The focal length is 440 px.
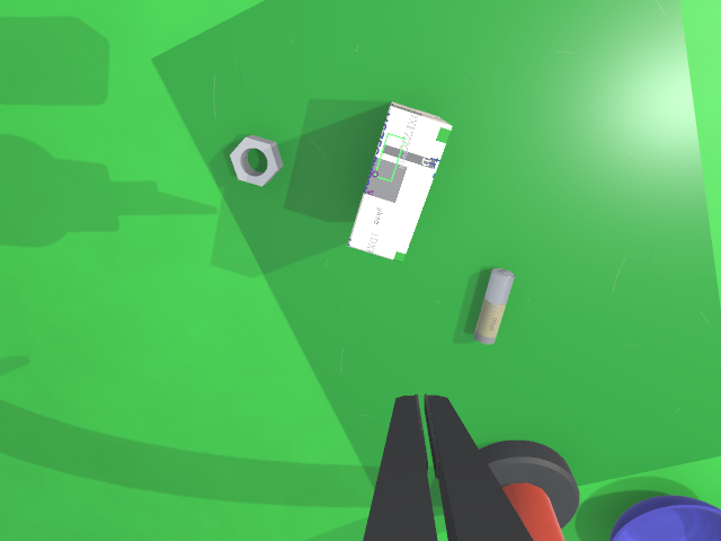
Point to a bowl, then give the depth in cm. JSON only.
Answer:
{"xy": [668, 521], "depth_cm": 35.5}

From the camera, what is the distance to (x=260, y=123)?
265 mm

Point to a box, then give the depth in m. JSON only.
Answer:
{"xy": [399, 182], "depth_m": 0.200}

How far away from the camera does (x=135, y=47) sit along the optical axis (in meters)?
0.256

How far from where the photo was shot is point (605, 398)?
1.048ft

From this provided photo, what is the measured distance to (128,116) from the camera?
10.67 inches

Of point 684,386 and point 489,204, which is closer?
point 489,204

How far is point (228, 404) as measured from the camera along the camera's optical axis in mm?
351

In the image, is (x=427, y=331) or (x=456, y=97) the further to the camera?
(x=427, y=331)

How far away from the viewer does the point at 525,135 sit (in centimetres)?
25.6

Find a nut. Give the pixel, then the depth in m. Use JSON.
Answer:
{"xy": [245, 165], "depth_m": 0.268}

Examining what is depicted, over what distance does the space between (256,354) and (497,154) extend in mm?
218

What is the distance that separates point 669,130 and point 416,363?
0.212 meters

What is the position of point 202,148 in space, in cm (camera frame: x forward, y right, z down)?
(27.4, -9.8, -7.6)

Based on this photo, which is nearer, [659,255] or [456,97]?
[456,97]

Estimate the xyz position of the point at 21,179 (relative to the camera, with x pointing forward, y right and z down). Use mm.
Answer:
(292, -225, -60)

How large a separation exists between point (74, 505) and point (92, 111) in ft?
1.188

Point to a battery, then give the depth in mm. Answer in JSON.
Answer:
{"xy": [493, 306], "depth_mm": 283}

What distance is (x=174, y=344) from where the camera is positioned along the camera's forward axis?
13.11 inches

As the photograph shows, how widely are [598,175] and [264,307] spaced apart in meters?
0.232

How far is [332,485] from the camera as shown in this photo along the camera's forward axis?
14.76 inches
